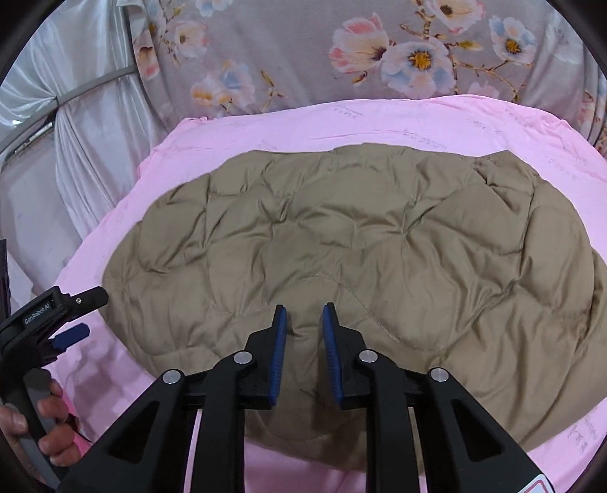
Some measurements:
What's the camera's distance to the pink sheet located at (436, 125)?
A: 7.3 inches
B: 76.0 inches
C: 34.8 inches
D: 16.0 inches
D

In three-dimensional space, how far apart are the spot at (284, 86) and the pink sheet located at (436, 125)?
A: 32.1 inches
B: 18.9 inches
B

How far from the camera would you say the spot at (331, 60) is?
A: 10.6 inches
B: 19.8 inches
B

The spot at (398, 215) — depth?
A: 6.2 inches
B: 3.7 inches
A

